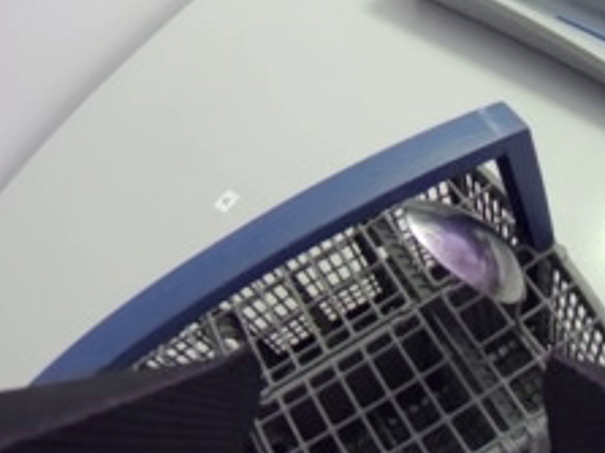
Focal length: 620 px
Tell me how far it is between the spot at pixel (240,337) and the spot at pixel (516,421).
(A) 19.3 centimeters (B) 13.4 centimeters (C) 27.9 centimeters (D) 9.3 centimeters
B
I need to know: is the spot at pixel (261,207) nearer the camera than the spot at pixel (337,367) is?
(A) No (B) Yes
A
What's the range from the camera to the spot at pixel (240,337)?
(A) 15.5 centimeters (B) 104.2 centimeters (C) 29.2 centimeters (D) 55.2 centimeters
C
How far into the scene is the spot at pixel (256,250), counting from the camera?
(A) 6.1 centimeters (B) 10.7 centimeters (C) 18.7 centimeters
C
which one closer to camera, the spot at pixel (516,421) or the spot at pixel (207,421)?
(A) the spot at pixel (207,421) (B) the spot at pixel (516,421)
A
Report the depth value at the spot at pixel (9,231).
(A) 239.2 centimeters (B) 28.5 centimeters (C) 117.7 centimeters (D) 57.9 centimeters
D
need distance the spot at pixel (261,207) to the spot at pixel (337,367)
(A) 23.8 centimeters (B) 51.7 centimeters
A
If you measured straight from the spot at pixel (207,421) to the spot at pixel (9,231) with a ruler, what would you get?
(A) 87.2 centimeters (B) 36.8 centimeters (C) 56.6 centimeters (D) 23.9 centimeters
C
